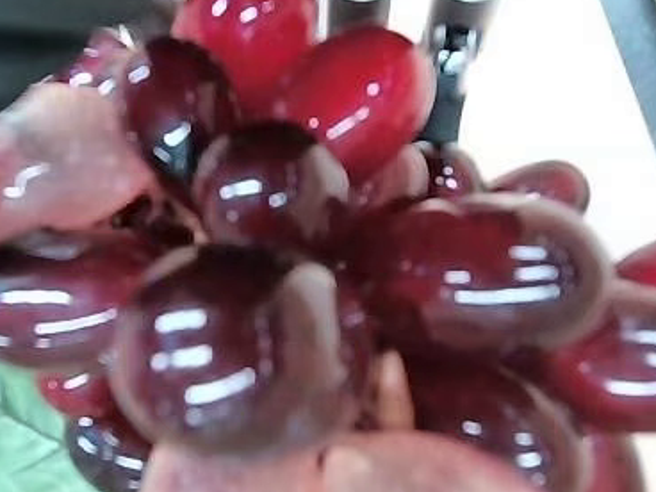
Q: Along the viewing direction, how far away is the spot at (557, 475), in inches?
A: 3 inches.
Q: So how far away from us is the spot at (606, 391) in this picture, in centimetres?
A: 8 centimetres.
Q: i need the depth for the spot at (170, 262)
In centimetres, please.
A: 7 centimetres.
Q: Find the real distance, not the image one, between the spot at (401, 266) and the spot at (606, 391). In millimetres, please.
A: 32 millimetres.
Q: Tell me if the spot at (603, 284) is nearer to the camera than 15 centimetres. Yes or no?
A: Yes.
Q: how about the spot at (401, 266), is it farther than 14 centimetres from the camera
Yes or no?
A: No.
